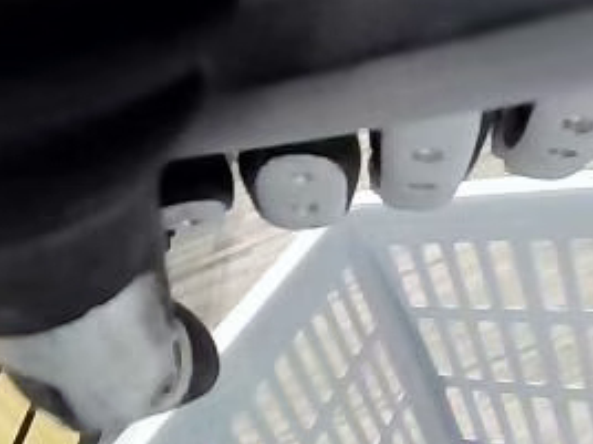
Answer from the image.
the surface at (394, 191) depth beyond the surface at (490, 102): 42 mm
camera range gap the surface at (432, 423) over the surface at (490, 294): 50 mm
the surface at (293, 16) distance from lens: 62 mm
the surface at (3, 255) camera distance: 64 mm
